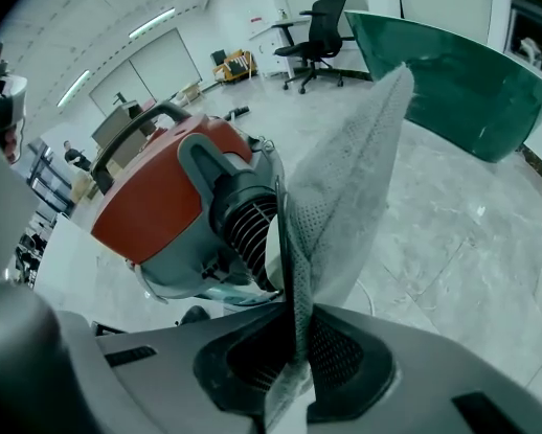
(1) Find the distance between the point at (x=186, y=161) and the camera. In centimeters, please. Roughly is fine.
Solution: 12cm
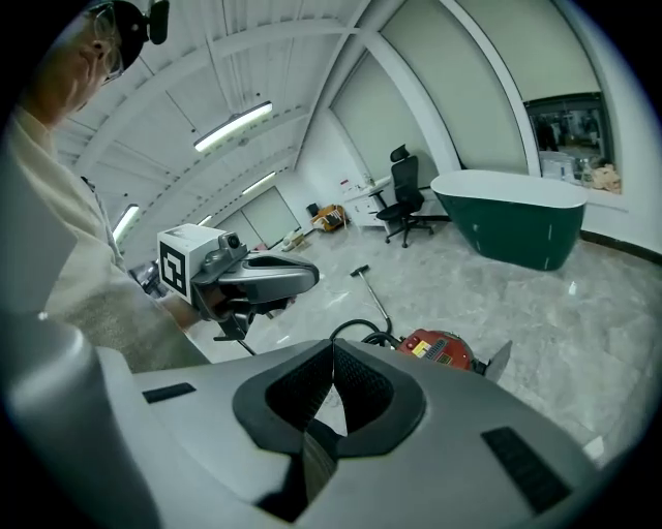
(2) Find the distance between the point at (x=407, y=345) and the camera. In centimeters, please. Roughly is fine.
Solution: 52cm
